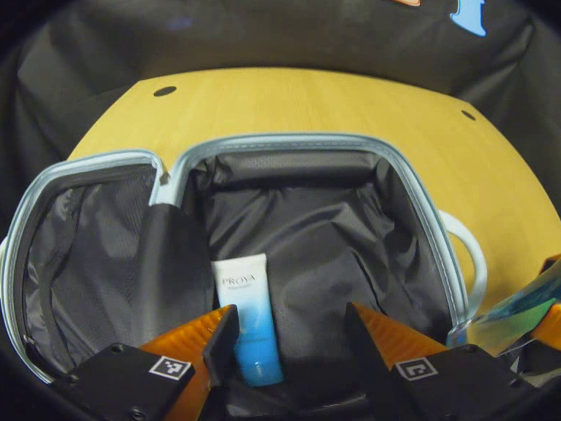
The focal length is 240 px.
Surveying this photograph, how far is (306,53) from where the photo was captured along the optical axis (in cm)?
45.9

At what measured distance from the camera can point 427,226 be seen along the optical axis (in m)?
0.177

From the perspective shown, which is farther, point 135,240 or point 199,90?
point 199,90

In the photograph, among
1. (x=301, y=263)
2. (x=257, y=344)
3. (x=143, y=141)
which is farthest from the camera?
(x=143, y=141)

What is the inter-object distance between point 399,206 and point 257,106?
316 mm

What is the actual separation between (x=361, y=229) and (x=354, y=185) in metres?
0.058

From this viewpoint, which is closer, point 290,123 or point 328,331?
point 328,331

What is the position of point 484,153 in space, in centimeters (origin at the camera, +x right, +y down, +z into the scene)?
(49.2, -16.4, 38.6)

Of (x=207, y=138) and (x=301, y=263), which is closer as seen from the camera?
(x=301, y=263)

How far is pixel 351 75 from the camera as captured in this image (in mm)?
520

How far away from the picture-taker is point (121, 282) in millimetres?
161

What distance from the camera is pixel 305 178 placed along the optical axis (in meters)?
0.247

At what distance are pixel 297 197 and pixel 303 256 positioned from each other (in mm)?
77

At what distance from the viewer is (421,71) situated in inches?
18.63

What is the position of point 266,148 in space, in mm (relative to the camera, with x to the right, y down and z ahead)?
(-14, -70, 226)

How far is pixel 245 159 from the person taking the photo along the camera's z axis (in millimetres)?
229

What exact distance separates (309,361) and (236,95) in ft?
1.620

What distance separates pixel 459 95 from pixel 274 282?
0.864m

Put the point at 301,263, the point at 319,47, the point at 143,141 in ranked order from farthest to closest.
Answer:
the point at 319,47, the point at 143,141, the point at 301,263

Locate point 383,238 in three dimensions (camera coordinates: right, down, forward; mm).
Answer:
(109, 34, 228)

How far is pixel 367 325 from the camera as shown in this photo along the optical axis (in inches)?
4.08

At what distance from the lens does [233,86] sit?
1.428 feet

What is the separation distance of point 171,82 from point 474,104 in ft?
3.171
